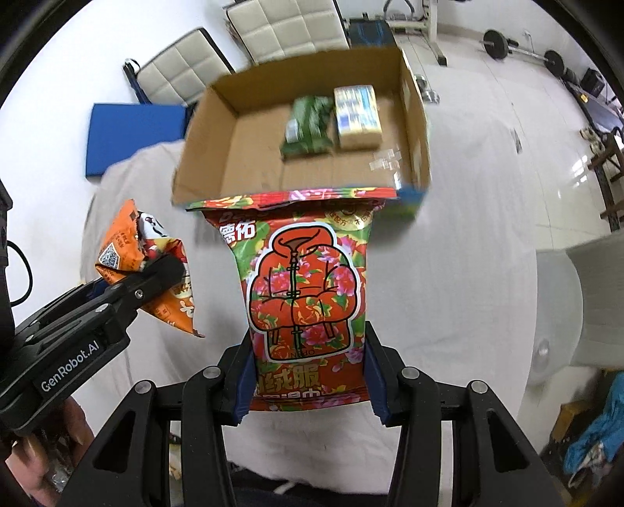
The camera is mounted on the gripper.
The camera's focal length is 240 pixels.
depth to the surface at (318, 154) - 34cm
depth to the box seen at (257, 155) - 37cm
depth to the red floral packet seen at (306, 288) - 9cm
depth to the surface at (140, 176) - 47cm
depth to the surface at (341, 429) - 28cm
